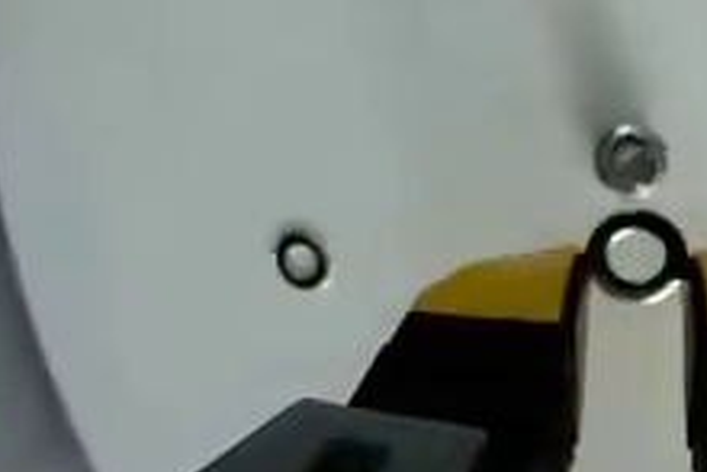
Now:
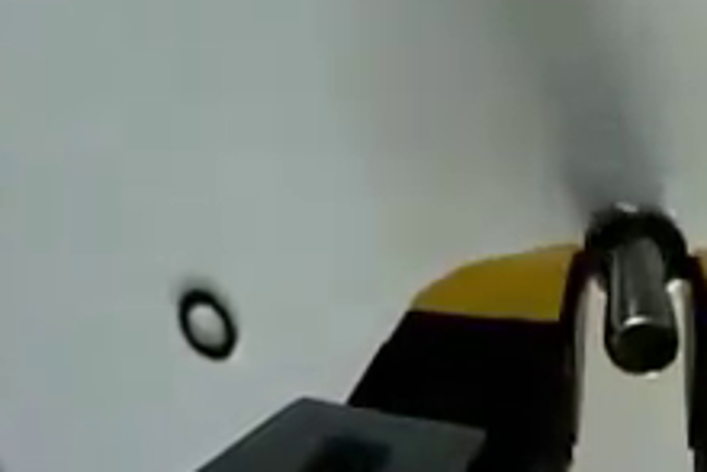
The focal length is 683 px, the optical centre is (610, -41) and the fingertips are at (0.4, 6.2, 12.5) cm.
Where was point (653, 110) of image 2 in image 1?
[652, 104]
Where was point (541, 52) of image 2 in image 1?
[558, 36]
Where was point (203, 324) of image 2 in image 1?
[298, 261]
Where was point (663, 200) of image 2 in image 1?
[664, 191]
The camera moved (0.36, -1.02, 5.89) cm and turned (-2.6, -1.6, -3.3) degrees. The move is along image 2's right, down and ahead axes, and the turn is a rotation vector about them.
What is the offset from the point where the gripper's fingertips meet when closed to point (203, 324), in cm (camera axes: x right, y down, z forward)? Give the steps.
Match in image 1: (298, 261)
Lens distortion: too large to triangulate
Estimated depth ≈ 13.0 cm
Right of the camera ≈ -10.1 cm
Down from the camera ≈ 9.1 cm
Offset = (right, down, depth) - fingertips = (-10.1, 9.1, 13.0) - (0.4, 6.2, 12.5) = (-10.5, 2.9, 0.5) cm
Between the fingers? no
